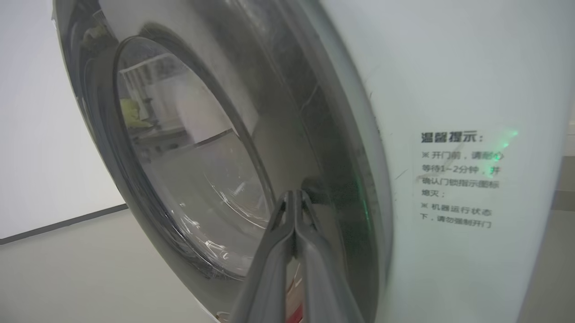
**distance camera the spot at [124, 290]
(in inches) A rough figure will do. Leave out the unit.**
28

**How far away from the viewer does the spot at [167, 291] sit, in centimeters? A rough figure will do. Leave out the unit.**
68

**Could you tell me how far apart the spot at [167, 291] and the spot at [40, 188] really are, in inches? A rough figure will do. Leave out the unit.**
44

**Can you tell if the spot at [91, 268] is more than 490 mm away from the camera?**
yes

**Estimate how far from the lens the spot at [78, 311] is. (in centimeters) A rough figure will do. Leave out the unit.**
66

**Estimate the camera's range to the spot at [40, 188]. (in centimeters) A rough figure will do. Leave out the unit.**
115

